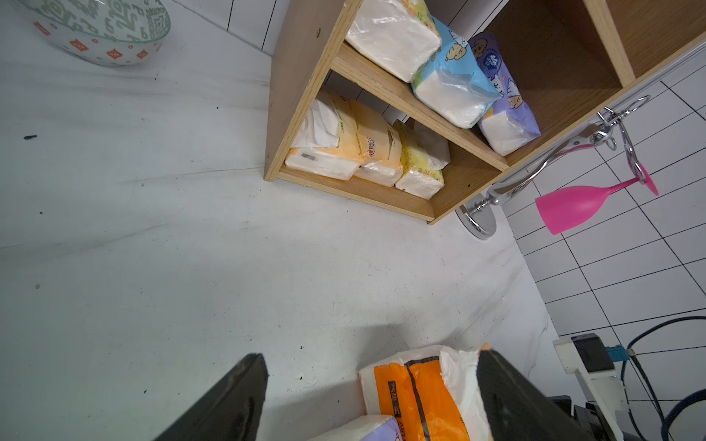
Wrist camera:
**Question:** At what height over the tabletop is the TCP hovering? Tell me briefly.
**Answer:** The drop is 17.5 cm.

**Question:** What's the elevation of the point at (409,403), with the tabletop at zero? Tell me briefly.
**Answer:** It's 6.2 cm up.

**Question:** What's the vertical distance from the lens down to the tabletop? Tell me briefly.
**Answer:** It's 26.3 cm up.

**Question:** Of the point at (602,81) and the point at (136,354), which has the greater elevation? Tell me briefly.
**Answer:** It's the point at (602,81).

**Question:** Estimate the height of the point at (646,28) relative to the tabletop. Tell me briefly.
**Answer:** Its height is 35.0 cm.

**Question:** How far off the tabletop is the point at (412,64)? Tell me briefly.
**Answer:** Its height is 18.9 cm.

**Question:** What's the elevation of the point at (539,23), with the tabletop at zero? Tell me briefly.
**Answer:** It's 29.0 cm up.

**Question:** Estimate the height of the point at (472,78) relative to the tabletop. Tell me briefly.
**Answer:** It's 21.5 cm up.

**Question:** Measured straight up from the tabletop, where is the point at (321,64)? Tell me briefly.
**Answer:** It's 15.6 cm up.

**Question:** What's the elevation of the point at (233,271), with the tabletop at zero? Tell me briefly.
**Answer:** It's 0.0 cm up.

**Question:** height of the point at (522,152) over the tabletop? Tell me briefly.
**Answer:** It's 19.2 cm up.

